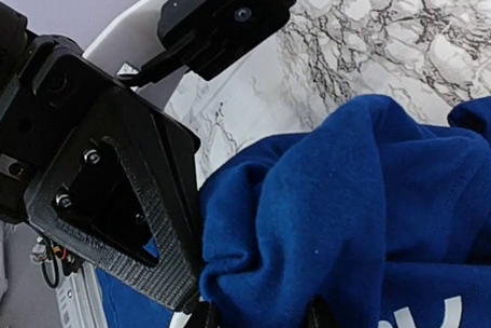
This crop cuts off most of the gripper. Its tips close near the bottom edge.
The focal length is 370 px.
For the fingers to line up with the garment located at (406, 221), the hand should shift 6 cm right.
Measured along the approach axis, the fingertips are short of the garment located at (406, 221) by 4 cm.
